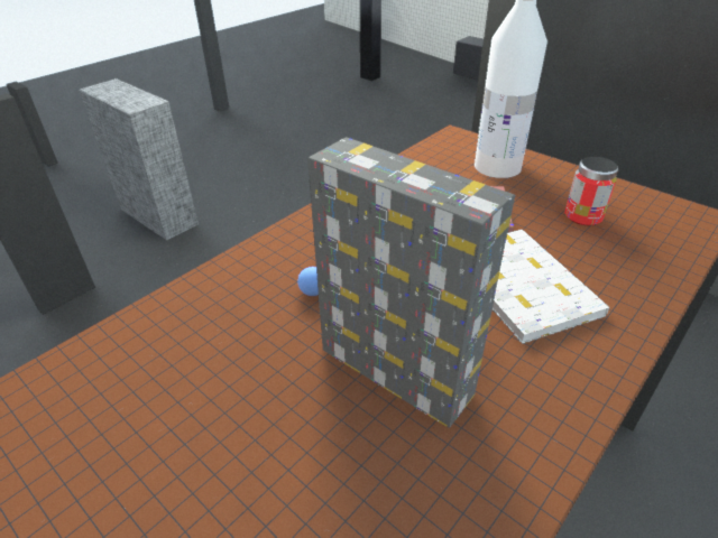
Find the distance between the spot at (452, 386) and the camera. 51.9 cm
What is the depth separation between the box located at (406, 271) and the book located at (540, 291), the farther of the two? 22.8 cm
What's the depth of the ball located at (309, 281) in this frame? 70.2 cm
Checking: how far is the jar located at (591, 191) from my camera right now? 81.0 cm
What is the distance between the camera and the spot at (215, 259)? 79.5 cm
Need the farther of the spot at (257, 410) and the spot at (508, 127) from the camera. the spot at (508, 127)
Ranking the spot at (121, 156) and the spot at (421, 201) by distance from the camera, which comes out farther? the spot at (121, 156)
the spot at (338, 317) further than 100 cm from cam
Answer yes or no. no
